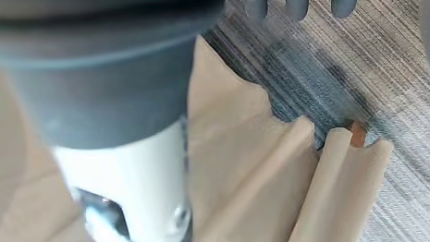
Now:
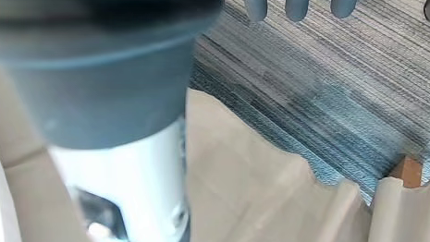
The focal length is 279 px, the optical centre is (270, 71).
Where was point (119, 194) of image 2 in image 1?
on the gripper
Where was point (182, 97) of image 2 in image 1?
on the gripper
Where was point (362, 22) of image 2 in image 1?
out of view
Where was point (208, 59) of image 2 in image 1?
out of view
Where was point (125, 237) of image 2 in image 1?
on the gripper
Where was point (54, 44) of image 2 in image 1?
on the gripper
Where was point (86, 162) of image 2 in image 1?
on the gripper
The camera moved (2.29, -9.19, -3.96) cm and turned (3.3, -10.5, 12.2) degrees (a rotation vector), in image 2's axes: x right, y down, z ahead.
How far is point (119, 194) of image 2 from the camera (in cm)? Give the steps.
Match in image 1: it moves with the camera, so can't triangulate
Depth by eye ≈ 6.5 cm
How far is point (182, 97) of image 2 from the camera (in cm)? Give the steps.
Match in image 1: it moves with the camera, so can't triangulate
Depth by eye ≈ 6.7 cm
